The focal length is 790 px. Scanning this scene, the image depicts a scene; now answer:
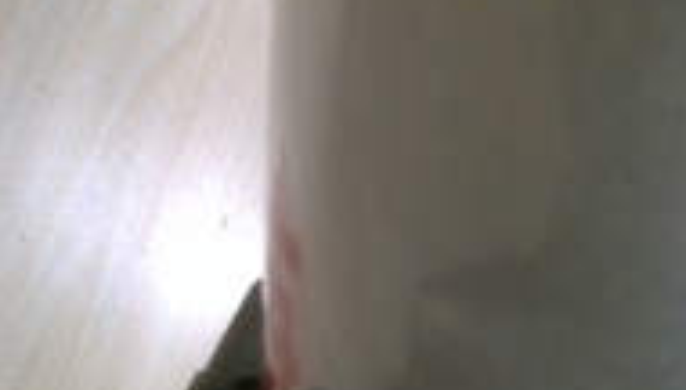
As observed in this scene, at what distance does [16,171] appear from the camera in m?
0.207

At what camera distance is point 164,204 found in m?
0.274

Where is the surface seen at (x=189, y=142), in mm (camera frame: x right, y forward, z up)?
(-52, 279, 17)

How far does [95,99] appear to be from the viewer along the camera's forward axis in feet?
0.748

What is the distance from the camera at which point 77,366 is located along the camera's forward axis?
0.252 meters

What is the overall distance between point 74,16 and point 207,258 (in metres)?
0.121

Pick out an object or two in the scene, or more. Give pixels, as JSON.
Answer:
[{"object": "bag", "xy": [658, 287]}]

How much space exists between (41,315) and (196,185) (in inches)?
3.06

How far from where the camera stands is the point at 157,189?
0.877 feet

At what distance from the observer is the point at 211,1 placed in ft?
0.885

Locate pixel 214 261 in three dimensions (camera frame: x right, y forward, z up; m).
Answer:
(-0.050, 0.317, -0.027)

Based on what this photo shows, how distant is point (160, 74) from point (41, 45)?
0.052 meters

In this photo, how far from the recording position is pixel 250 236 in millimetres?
340

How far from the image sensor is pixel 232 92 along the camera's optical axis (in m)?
0.297
